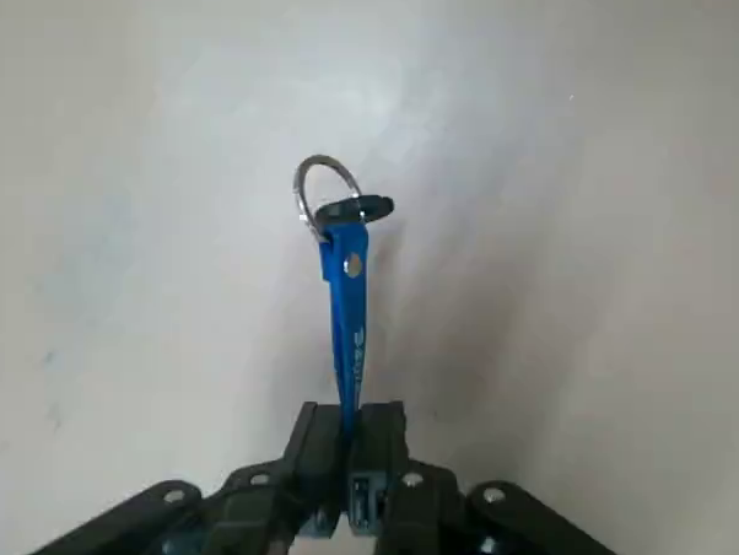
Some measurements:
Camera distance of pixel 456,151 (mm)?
Around 250 mm
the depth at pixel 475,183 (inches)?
Around 9.9 in
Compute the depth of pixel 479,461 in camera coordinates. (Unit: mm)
Around 275 mm
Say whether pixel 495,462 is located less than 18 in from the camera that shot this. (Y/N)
Y
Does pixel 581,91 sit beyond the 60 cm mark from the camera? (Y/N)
N
